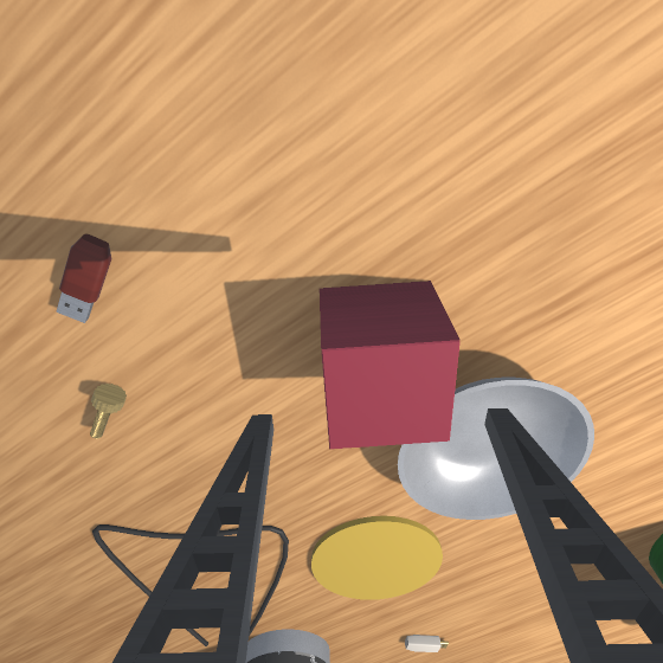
Q: Next: the cube seen at [387, 365] or the plug seen at [425, 643], which is closer to the camera?
A: cube
Q: Of the bolt seen at [105, 404] and the bowl seen at [470, 456], which one is farther from the camera?
A: bowl
Q: What is the direct line distance between the plug seen at [425, 643] and the cube seen at [387, 365], in centimeters? Just the number.
A: 30.1
